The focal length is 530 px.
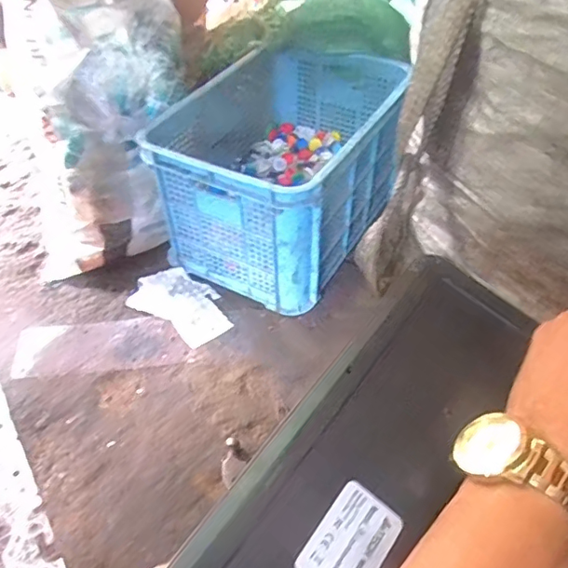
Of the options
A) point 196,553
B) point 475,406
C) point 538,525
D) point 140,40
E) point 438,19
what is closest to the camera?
point 538,525

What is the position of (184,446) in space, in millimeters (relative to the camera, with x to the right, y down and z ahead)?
(-159, 260, 842)

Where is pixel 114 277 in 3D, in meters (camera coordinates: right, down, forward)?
(-0.355, -0.013, 1.100)

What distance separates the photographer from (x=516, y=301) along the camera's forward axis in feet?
2.37

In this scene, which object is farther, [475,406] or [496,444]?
[475,406]

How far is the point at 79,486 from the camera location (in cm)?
79.1

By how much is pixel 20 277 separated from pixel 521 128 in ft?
3.13

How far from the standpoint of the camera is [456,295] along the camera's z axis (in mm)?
394

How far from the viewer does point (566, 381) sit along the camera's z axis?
286 millimetres

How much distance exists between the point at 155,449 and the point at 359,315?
44.5 cm

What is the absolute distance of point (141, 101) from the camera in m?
0.94

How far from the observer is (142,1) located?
3.052 ft

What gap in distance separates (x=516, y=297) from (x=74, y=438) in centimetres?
70.4

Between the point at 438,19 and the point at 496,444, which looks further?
the point at 438,19

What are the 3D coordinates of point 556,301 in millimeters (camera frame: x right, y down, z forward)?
(333, 21, 642)

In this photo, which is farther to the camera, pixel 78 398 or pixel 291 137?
pixel 291 137

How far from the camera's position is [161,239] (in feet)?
3.58

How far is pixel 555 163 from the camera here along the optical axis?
0.56m

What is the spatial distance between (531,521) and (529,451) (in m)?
0.04

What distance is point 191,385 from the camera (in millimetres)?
924

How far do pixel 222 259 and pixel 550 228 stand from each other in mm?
599

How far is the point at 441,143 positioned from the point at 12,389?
0.79 metres

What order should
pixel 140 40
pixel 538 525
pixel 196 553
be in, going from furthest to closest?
pixel 140 40
pixel 196 553
pixel 538 525
